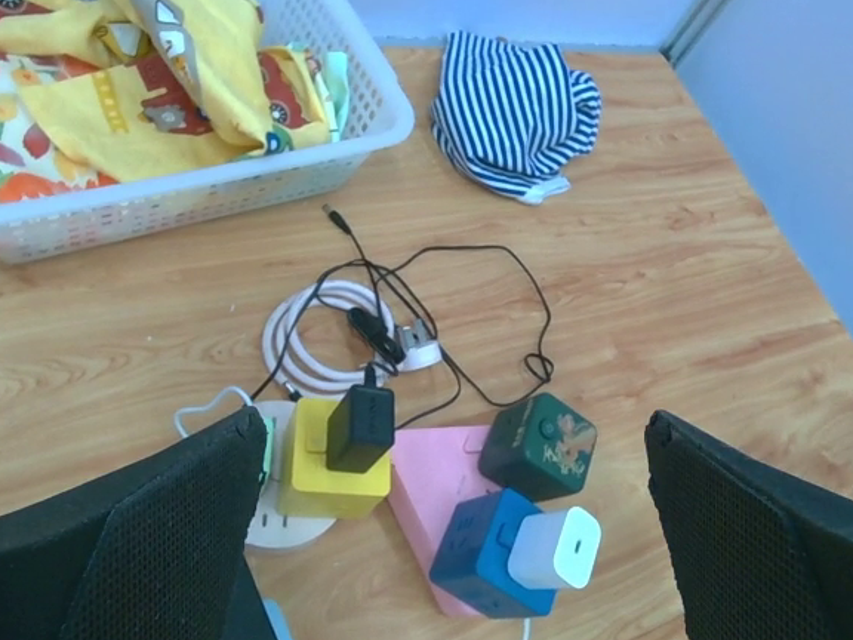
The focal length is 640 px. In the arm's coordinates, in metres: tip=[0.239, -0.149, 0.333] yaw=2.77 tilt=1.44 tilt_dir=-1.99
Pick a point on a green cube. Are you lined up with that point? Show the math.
Green cube: pixel (541, 440)
Where the gripper would land if it went straight down: (285, 616)
Error right in the image: about 0.142 m
Error up in the image: about 0.107 m
Image right, in the arm's axes = (cos(yaw), sin(yaw)) = (cos(2.77), sin(2.77)) = (-0.932, 0.363)
Image up, in the arm's axes = (-sin(yaw), cos(yaw)) = (-0.363, -0.932)
Move = error right * image right + error up * image up = 0.142 * (-0.932, 0.363) + 0.107 * (-0.363, -0.932) = (-0.171, -0.048) m
Goal = tip + move = (0.239, -0.149) + (-0.171, -0.048) = (0.068, -0.197) m
Distance to move = sqrt((-0.171)^2 + (-0.048)^2) = 0.178 m
Lined up (within 0.02 m)? 0.178 >= 0.02, so no
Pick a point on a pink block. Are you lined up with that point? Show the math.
Pink block: pixel (436, 479)
Where the gripper would land if it went straight down: (285, 616)
Error right in the image: about 0.085 m
Error up in the image: about 0.089 m
Image right, in the arm's axes = (cos(yaw), sin(yaw)) = (cos(2.77), sin(2.77)) = (-0.932, 0.363)
Image up, in the arm's axes = (-sin(yaw), cos(yaw)) = (-0.363, -0.932)
Move = error right * image right + error up * image up = 0.085 * (-0.932, 0.363) + 0.089 * (-0.363, -0.932) = (-0.112, -0.052) m
Goal = tip + move = (0.239, -0.149) + (-0.112, -0.052) = (0.127, -0.201) m
Distance to move = sqrt((-0.112)^2 + (-0.052)^2) = 0.123 m
Lined up (within 0.02 m)? 0.123 >= 0.02, so no
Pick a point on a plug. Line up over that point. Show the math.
Plug: pixel (362, 420)
Where the gripper would land if it went straight down: (285, 616)
Error right in the image: about 0.012 m
Error up in the image: about 0.081 m
Image right, in the arm's axes = (cos(yaw), sin(yaw)) = (cos(2.77), sin(2.77)) = (-0.932, 0.363)
Image up, in the arm's axes = (-sin(yaw), cos(yaw)) = (-0.363, -0.932)
Move = error right * image right + error up * image up = 0.012 * (-0.932, 0.363) + 0.081 * (-0.363, -0.932) = (-0.041, -0.071) m
Goal = tip + move = (0.239, -0.149) + (-0.041, -0.071) = (0.198, -0.220) m
Distance to move = sqrt((-0.041)^2 + (-0.071)^2) = 0.082 m
Already lined up (within 0.02 m)? 0.082 >= 0.02, so no
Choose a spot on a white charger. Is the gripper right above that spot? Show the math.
White charger: pixel (559, 537)
Where the gripper would land if it went straight down: (285, 616)
Error right in the image: about 0.130 m
Error up in the image: about 0.032 m
Image right, in the arm's axes = (cos(yaw), sin(yaw)) = (cos(2.77), sin(2.77)) = (-0.932, 0.363)
Image up, in the arm's axes = (-sin(yaw), cos(yaw)) = (-0.363, -0.932)
Move = error right * image right + error up * image up = 0.130 * (-0.932, 0.363) + 0.032 * (-0.363, -0.932) = (-0.133, 0.017) m
Goal = tip + move = (0.239, -0.149) + (-0.133, 0.017) = (0.106, -0.132) m
Distance to move = sqrt((-0.133)^2 + 0.017^2) = 0.134 m
Lined up (within 0.02 m)? 0.134 >= 0.02, so no
